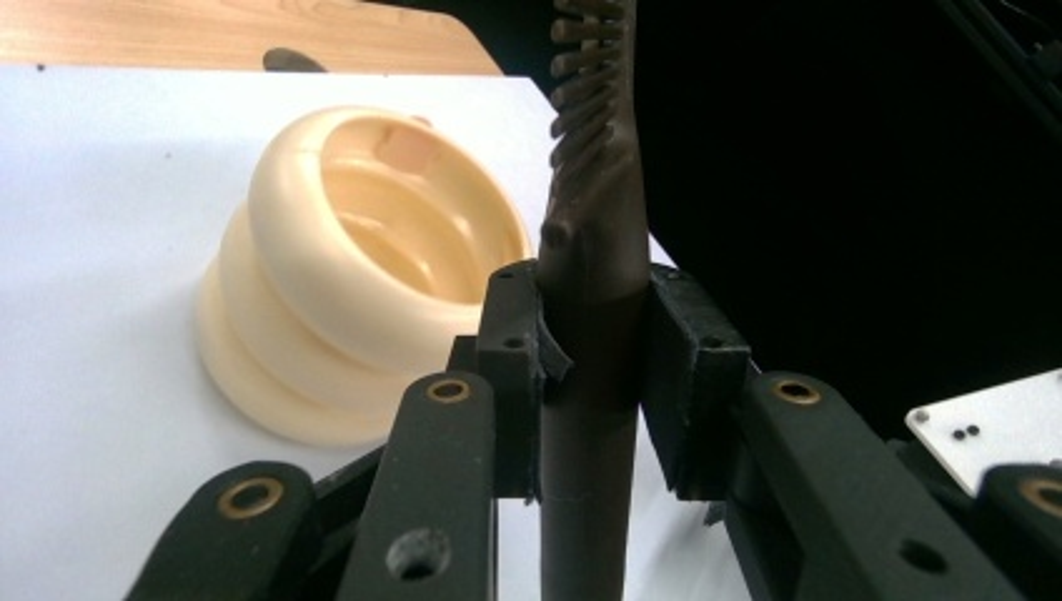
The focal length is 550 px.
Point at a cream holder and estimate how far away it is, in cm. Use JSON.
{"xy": [374, 231], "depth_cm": 22.9}
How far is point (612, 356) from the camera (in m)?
0.10
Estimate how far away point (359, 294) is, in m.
0.15
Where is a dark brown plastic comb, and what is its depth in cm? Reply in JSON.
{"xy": [592, 276], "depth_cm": 9.2}
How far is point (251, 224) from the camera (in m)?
0.16
